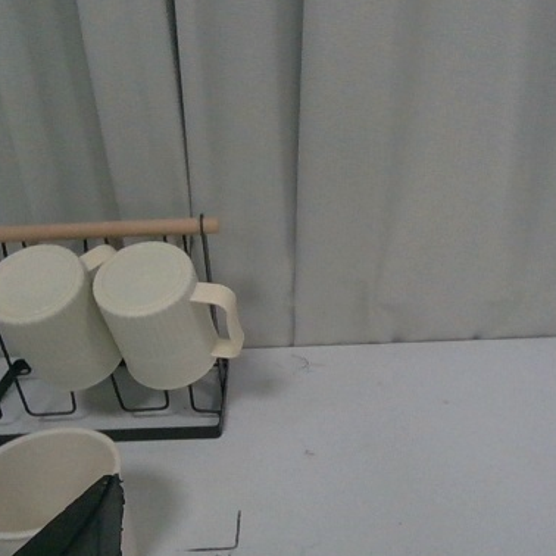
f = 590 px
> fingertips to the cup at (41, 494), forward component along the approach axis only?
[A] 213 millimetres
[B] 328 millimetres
A
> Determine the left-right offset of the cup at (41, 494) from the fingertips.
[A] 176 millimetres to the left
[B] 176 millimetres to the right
A
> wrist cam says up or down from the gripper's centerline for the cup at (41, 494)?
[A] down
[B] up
A
